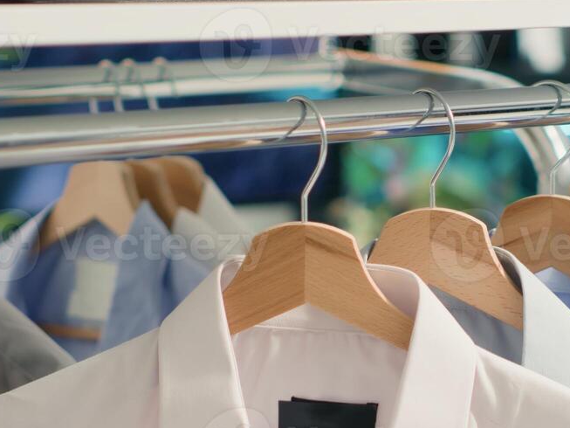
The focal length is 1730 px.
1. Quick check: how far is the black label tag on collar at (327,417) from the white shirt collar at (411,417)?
I get 11 centimetres.
